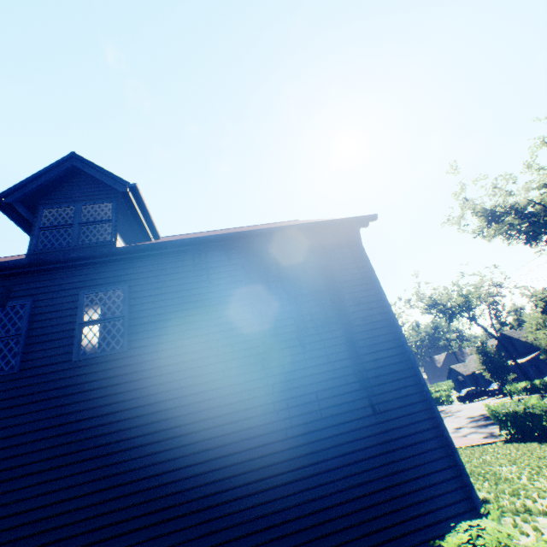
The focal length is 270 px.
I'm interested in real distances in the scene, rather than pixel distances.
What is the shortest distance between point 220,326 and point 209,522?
11.1ft

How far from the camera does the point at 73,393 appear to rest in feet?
17.3

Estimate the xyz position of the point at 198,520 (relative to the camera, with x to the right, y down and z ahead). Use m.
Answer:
(-1.24, 4.10, 4.55)

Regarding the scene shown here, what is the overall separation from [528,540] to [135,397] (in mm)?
6992

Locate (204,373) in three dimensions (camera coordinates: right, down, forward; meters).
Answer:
(-1.42, 2.08, 5.66)

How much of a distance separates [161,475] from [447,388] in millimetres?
72200

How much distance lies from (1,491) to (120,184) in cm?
680

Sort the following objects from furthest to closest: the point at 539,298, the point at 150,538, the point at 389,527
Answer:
the point at 539,298, the point at 389,527, the point at 150,538

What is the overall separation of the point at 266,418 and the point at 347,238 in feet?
16.5

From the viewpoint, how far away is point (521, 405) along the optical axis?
14578 millimetres

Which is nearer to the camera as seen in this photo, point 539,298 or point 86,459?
point 86,459

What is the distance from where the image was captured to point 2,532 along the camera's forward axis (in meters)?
4.28

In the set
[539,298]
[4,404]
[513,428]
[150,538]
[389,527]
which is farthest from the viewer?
[513,428]

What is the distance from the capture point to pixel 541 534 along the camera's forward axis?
14.0 feet

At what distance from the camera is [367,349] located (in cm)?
620

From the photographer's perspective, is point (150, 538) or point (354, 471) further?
point (354, 471)

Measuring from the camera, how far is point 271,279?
6867 millimetres

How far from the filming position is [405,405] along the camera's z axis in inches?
224

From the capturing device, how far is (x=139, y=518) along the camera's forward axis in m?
4.50

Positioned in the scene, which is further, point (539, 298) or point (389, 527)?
point (539, 298)

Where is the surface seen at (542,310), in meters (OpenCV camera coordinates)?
(14.20, 1.96, 14.45)

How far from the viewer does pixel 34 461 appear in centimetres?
473

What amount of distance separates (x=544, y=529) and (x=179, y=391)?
21.5ft
